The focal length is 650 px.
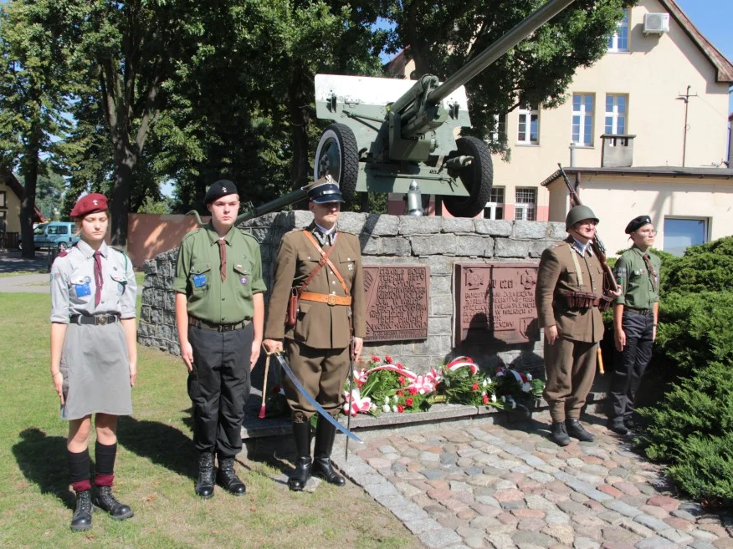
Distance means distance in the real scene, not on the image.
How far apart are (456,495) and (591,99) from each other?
24.7 metres

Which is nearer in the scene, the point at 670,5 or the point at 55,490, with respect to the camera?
the point at 55,490

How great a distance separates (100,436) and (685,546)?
3296 millimetres

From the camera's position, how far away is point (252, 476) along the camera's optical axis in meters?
4.32

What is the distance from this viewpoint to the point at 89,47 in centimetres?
1692

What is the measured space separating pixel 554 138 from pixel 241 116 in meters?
12.8

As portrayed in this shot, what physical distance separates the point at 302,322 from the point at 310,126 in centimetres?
1922

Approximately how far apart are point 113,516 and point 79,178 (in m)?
29.6

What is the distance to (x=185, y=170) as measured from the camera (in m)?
26.0

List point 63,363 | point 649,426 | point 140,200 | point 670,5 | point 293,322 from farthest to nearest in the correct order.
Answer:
point 140,200 → point 670,5 → point 649,426 → point 293,322 → point 63,363

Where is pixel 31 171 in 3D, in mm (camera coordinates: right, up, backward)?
(-14196, 4360, -27426)

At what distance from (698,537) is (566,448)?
4.95 ft

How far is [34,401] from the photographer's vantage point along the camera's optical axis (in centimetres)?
585

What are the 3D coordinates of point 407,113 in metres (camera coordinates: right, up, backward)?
(0.40, 1.59, -6.35)

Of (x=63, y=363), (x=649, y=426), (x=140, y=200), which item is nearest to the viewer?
(x=63, y=363)

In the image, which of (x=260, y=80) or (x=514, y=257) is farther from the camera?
(x=260, y=80)

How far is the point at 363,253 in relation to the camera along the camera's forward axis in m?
5.86

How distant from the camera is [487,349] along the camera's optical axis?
6.37 metres

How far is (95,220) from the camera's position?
357cm

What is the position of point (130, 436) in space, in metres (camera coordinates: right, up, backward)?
(-1.82, -1.25, -5.00)

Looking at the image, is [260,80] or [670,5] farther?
[670,5]

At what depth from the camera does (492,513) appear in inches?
153

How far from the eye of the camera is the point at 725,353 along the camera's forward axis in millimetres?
5367
